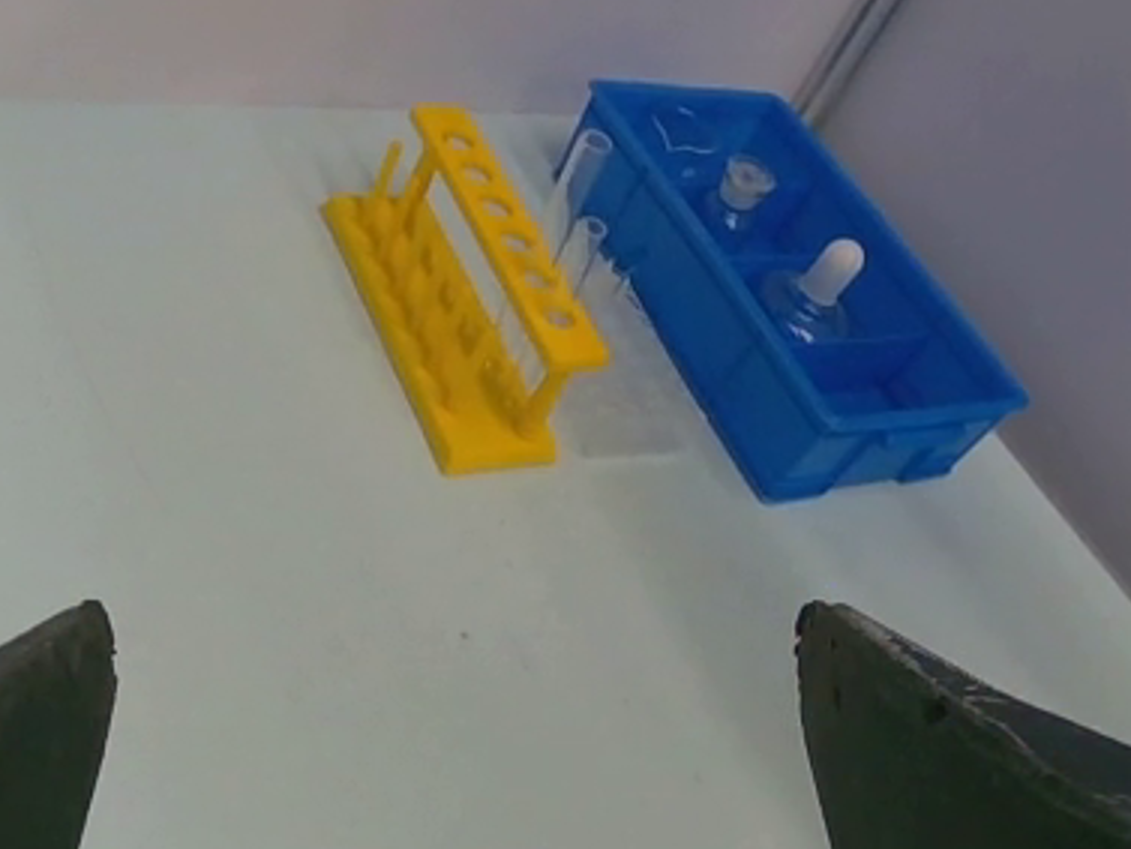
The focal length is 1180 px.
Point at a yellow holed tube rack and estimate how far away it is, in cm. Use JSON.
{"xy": [484, 412], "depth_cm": 70.7}
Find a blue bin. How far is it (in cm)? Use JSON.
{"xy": [895, 358], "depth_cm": 87.0}
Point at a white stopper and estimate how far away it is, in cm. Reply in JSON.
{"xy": [844, 259], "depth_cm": 79.6}
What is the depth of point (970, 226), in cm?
98.8
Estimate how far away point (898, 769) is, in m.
0.112
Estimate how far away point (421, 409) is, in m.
0.703
